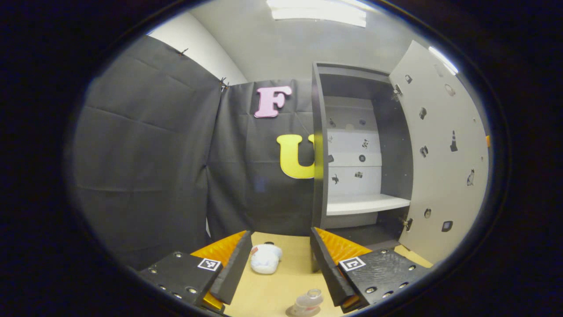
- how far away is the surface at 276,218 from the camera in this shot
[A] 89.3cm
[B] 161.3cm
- [A] 89.3cm
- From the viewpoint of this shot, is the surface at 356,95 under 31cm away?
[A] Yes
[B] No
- [B] No
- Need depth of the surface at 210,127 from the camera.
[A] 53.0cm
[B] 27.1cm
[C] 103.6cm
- [C] 103.6cm
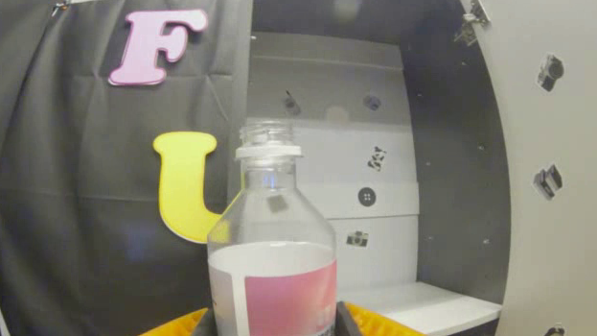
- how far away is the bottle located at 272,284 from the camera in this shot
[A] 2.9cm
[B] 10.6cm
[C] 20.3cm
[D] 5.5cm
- [B] 10.6cm
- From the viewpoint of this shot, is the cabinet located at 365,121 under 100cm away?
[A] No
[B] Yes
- [B] Yes
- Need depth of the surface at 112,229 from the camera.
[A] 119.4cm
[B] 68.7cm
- [B] 68.7cm
